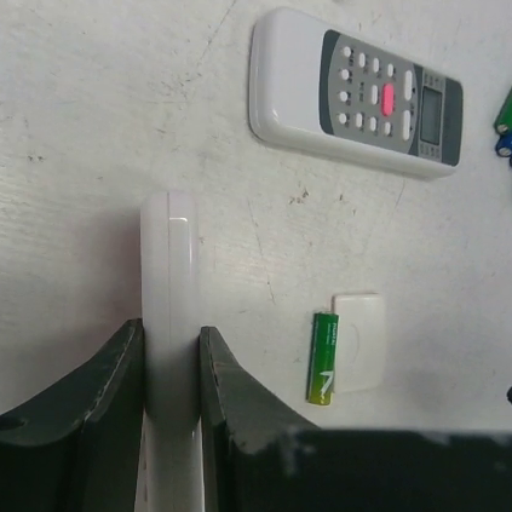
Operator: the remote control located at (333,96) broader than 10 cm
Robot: no
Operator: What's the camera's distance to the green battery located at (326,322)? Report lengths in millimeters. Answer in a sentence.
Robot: Looking through the camera, the green battery located at (326,322) is about 222 mm away.
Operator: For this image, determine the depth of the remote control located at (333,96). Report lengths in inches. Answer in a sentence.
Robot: The remote control located at (333,96) has a depth from the camera of 8 in.
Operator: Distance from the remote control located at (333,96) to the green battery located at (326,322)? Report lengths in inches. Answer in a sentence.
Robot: The 3D distance between the green battery located at (326,322) and the remote control located at (333,96) comes to 4 in.
